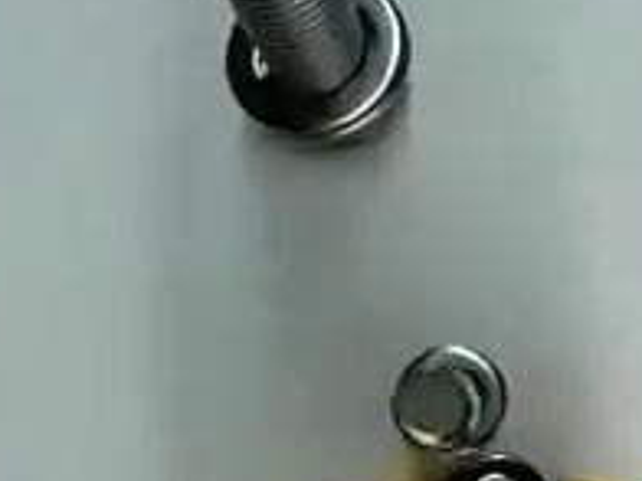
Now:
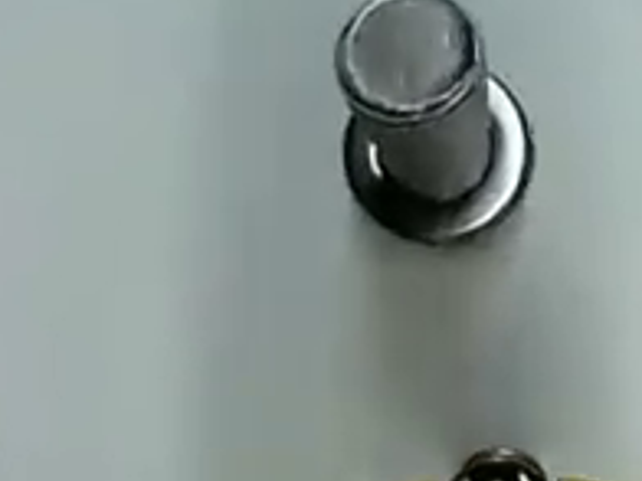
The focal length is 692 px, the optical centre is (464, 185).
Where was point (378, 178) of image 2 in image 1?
[259, 83]
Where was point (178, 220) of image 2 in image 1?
[85, 170]
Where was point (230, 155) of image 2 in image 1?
[135, 103]
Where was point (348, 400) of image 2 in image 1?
[246, 338]
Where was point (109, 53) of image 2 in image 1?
[30, 23]
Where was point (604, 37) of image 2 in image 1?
out of view
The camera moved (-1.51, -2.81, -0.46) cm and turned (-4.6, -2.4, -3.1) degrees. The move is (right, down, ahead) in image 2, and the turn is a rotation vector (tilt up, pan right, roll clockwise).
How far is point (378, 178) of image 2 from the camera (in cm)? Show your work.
Same point in image 1: (259, 83)
Lens distortion: too large to triangulate
Estimated depth ≈ 13.1 cm
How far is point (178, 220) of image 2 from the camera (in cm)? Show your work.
Same point in image 1: (85, 170)
Lens distortion: too large to triangulate
Estimated depth ≈ 15.0 cm
